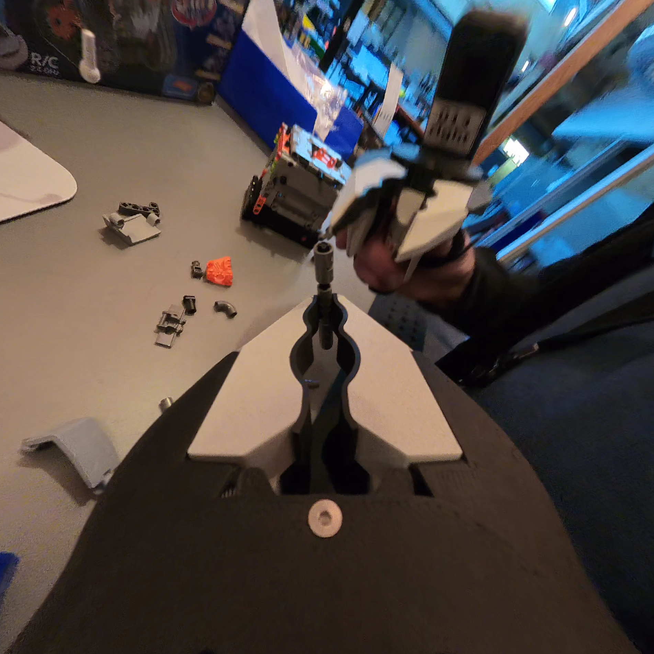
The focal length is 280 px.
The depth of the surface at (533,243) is 3843 mm.
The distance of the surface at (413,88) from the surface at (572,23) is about 2160 mm.
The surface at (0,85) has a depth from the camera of 243 mm.
